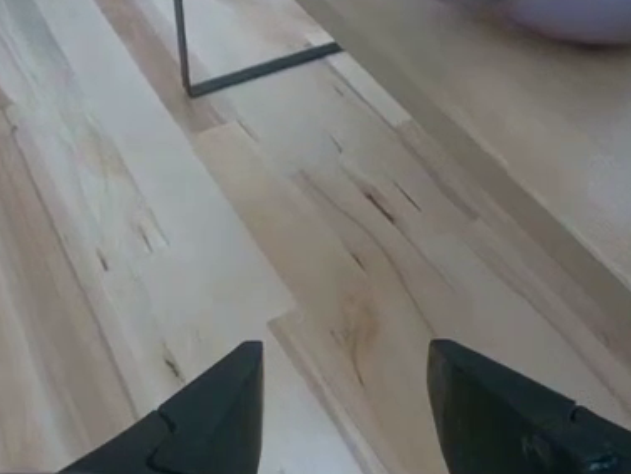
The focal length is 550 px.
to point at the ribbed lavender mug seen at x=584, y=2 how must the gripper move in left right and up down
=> right 8.1 cm and up 7.3 cm
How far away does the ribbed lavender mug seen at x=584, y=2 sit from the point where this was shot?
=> 16.9 cm
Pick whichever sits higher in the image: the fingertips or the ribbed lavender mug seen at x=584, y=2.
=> the ribbed lavender mug seen at x=584, y=2
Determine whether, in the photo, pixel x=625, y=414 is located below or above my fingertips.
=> below
